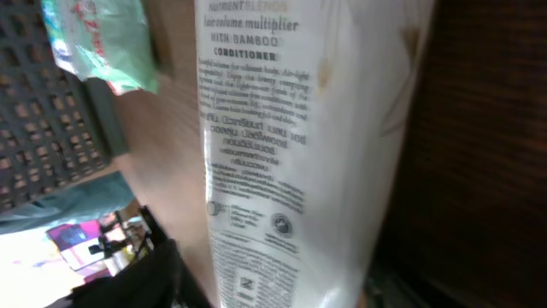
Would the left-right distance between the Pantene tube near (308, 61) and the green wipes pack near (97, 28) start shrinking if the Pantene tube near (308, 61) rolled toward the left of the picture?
Yes
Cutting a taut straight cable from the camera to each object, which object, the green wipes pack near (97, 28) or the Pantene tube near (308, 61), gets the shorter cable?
The Pantene tube
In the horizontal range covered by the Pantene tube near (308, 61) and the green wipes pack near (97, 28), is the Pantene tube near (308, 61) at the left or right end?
Right
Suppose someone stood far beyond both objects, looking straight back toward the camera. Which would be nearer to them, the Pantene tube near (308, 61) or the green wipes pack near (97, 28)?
The green wipes pack
